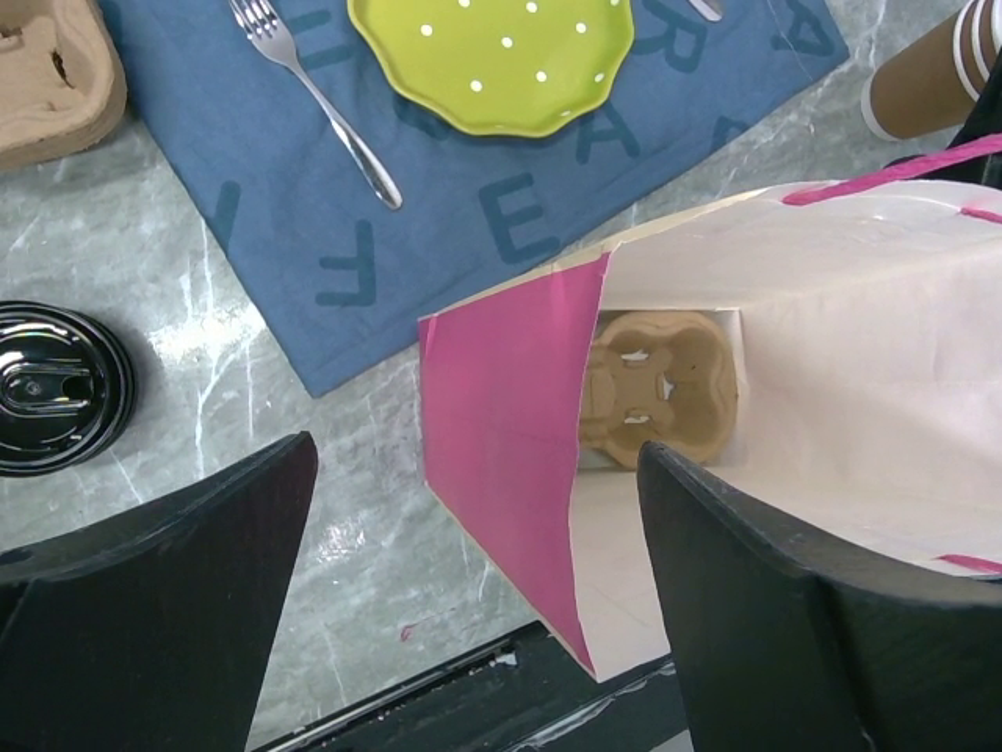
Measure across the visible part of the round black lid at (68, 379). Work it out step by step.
Physical size ≈ 8.0 cm
Edges: (68, 312), (68, 464)
Apparent size = 464 - 312 = 152 px
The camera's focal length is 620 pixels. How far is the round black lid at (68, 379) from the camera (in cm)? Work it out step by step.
Depth = focal length × physical size / apparent size = 620 × 8.0 / 152 = 32.6 cm
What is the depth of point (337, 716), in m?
0.397
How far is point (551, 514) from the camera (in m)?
0.172
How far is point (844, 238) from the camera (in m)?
0.239
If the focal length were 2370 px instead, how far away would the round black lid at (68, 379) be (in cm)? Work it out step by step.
Depth = focal length × physical size / apparent size = 2370 × 8.0 / 152 = 124.7 cm
